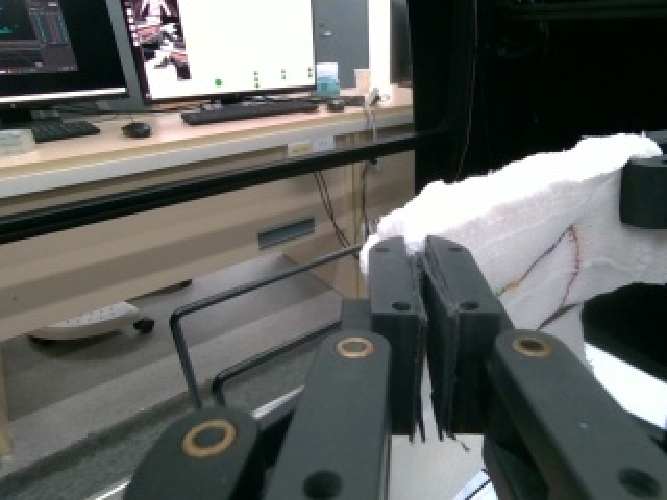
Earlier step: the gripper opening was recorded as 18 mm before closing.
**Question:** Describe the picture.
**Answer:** A black robot gripper is in front of a white cloth, with a desk holding monitors, keyboards and mice in the background.

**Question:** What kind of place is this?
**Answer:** An office or lab

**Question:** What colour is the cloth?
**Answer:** The cloth is mostly white.

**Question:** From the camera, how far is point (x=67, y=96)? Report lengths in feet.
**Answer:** 4.5 feet

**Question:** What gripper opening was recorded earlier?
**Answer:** 18 mm

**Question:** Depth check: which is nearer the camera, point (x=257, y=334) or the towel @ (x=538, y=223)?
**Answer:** the towel @ (x=538, y=223)

